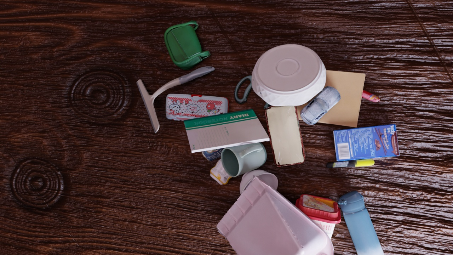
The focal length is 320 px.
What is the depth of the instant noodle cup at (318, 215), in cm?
86.4
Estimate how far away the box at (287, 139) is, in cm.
89.6
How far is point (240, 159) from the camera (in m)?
0.84
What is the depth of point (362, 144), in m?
0.86
